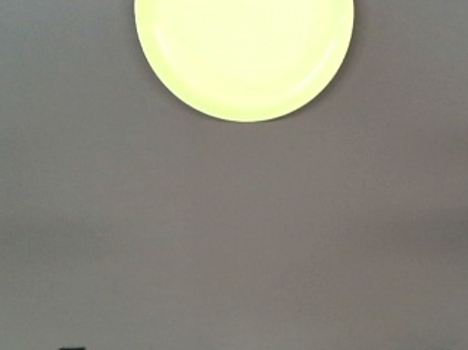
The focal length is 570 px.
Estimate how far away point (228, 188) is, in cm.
53.5
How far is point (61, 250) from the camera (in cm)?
55.0
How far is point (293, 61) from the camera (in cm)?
50.4
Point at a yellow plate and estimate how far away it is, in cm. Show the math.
Pixel: (245, 8)
Endpoints: (134, 9), (353, 9)
Span in the image = 353 - 134 = 219 px
Real span ≈ 18.7 cm
Distance = focal length · real span / span in the image = 570 · 18.7 / 219 = 48.7 cm
